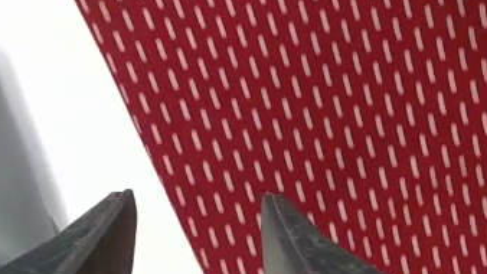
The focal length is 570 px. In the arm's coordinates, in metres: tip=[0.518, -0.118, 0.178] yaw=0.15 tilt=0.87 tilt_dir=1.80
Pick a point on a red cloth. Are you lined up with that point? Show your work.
Red cloth: at (414, 42)
Where the gripper would land if it went straight down: (233, 164)
Offset right in the picture ≈ 0.090 m
Offset up in the picture ≈ 0.060 m
Picture right, in the arm's axes = (cos(yaw), sin(yaw)) = (cos(0.15), sin(0.15)) = (0.989, 0.149)
Picture up, in the arm's axes = (-sin(yaw), cos(yaw)) = (-0.149, 0.989)
Move = offset right × picture right + offset up × picture up = 0.090 × (0.989, 0.149) + 0.060 × (-0.149, 0.989) = (0.080, 0.073) m
Target = tip + move = (0.518, -0.118) + (0.080, 0.073) = (0.598, -0.045) m
Length of the move = √(0.080² + 0.073²) = 0.108 m
Lined up (within 0.02 m)? 0.108 ≥ 0.02, so no
